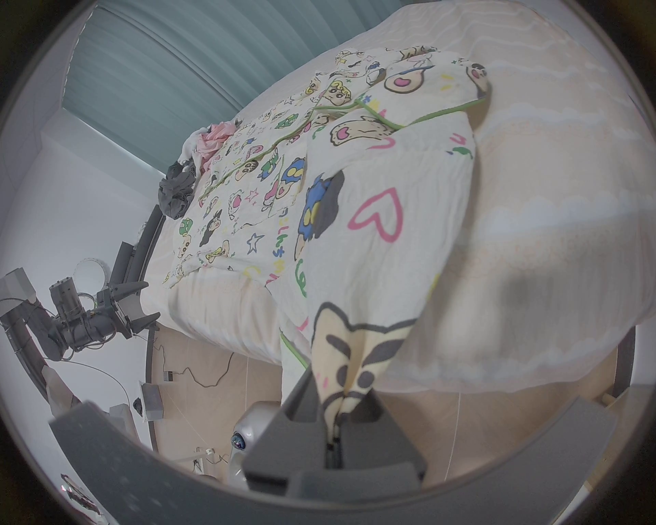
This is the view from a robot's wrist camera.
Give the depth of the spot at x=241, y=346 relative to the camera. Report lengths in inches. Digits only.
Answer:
6.4
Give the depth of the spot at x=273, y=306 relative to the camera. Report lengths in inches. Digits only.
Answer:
5.3
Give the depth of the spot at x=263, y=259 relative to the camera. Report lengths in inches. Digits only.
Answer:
5.9
